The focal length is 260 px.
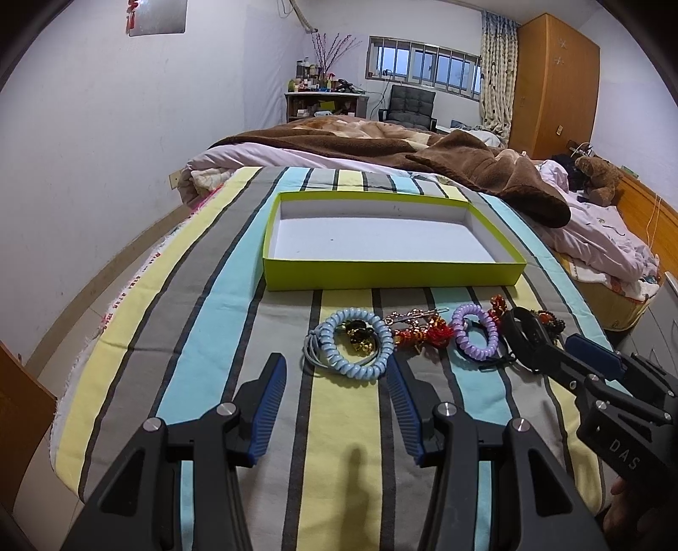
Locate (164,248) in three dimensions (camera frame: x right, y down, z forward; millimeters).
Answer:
(-209, -53, 267)

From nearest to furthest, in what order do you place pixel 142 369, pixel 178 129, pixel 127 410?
pixel 127 410 → pixel 142 369 → pixel 178 129

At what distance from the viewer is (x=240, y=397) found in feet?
0.270

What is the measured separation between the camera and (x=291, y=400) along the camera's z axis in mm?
156

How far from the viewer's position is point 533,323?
0.188m

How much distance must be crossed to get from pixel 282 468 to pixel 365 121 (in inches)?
70.68

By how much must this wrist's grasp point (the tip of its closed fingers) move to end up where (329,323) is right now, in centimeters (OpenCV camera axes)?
(-0.4, -1.3, 5.5)

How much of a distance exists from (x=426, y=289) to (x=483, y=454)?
19.2cm

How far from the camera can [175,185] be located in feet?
3.937

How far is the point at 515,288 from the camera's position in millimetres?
255

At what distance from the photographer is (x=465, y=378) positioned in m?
0.170

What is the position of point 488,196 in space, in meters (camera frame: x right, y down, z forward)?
(0.341, -0.212, 0.476)

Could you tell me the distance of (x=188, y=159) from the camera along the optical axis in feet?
4.024

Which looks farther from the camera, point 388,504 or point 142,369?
point 142,369

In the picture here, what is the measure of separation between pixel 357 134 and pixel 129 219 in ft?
3.766

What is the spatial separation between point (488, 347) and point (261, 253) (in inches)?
9.36

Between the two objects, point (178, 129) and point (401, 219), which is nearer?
point (401, 219)

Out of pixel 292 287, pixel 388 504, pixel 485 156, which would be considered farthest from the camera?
pixel 485 156

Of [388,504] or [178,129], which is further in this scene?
[178,129]

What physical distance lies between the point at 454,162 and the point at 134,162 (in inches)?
54.34

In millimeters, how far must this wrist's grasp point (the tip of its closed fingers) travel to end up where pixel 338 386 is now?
45

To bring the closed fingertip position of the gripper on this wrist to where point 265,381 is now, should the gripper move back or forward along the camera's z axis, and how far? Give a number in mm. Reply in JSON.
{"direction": "back", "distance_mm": 37}

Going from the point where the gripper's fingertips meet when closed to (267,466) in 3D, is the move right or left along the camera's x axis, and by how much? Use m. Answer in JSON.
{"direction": "left", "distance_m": 0.038}

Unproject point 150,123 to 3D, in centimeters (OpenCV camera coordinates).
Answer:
(-92.4, -84.3, 85.3)

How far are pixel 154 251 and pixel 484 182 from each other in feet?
2.585

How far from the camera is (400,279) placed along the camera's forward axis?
0.757 feet

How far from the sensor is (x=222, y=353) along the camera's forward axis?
0.579ft
